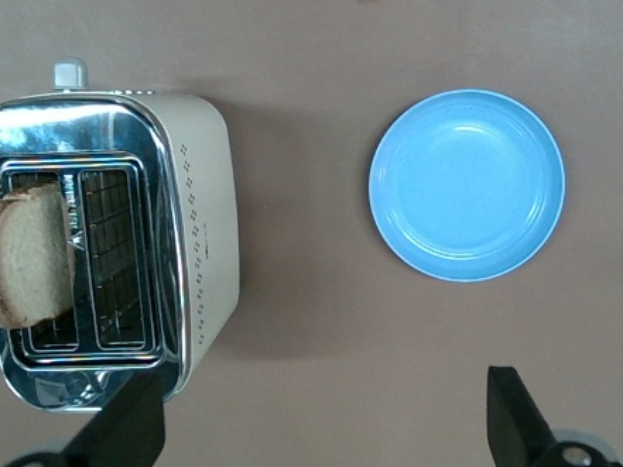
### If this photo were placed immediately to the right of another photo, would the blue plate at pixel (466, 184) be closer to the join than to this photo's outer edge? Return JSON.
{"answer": "no"}

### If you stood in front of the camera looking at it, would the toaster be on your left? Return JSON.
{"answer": "no"}

